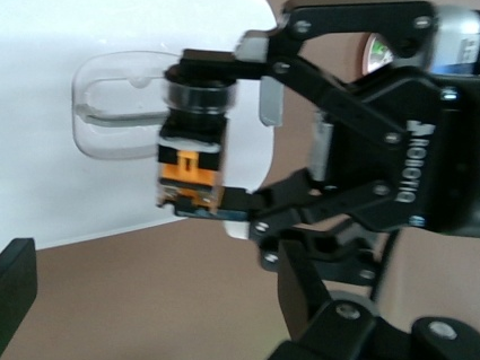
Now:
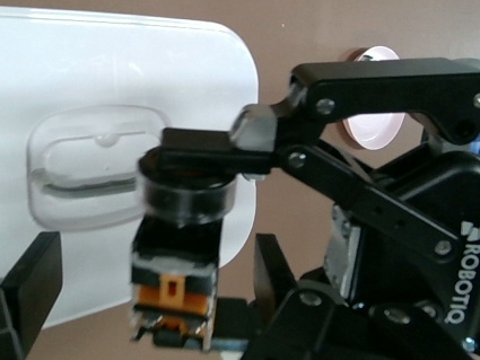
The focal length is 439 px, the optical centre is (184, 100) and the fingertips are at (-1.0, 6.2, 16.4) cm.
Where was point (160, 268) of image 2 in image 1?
[178, 145]
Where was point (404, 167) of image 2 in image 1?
[369, 79]
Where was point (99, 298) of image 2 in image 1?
[134, 218]
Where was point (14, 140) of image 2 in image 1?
[61, 78]
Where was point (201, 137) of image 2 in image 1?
[212, 54]
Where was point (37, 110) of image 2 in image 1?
[81, 52]
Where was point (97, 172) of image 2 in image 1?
[131, 109]
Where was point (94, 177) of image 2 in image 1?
[128, 113]
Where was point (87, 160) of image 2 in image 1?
[122, 99]
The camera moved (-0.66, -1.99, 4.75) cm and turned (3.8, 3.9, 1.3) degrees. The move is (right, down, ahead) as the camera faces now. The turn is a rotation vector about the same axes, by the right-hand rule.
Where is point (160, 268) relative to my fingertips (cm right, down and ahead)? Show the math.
Same point in image 1: (178, 145)
Lens distortion: small
Without the rotation = (178, 145) rotated by (-3.8, -3.9, -1.3) degrees = (149, 175)
Shift in y = 175 - 268 = -93 px
Pixels from centre = 175 - 100 = 75 px
Depth = (focal length · move down - pixels from centre · move ahead) / shift = (439 · (-1.99) - 75 · 4.75) / (-93) = (-873.61 - 356.25) / (-93) = -1229.86 / (-93) = 13.2 cm
Right of the camera = (x - centre x) · depth / focal length = (160 - 184) · 13.2 / 439 = -0.7 cm
Down from the camera = (y - centre y) · depth / focal length = (268 - 100) · 13.2 / 439 = 5.1 cm
Offset = (right, down, depth) - fingertips = (-0.7, 5.1, 13.2) - (-1.0, 6.2, 16.4) = (0.3, -1.1, -3.2) cm
Between the fingers? maybe
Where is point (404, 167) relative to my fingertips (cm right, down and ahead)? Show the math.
Same point in image 1: (369, 79)
Lens distortion: small
Without the rotation = (369, 79) rotated by (-3.8, -3.9, -1.3) degrees = (334, 105)
Shift in x = 334 - 404 = -70 px
Pixels from centre = 334 - 184 = 150 px
Depth = (focal length · move right - pixels from centre · move ahead) / shift = (439 · (-0.66) - 150 · 4.75) / (-70) = (-289.74 - 712.5) / (-70) = -1002.24 / (-70) = 14.3 cm
Right of the camera = (x - centre x) · depth / focal length = (404 - 184) · 14.3 / 439 = 7.2 cm
Down from the camera = (y - centre y) · depth / focal length = (167 - 100) · 14.3 / 439 = 2.2 cm
Offset = (right, down, depth) - fingertips = (7.2, 2.2, 14.3) - (-1.0, 6.2, 16.4) = (8.2, -4.0, -2.1) cm
Between the fingers? no
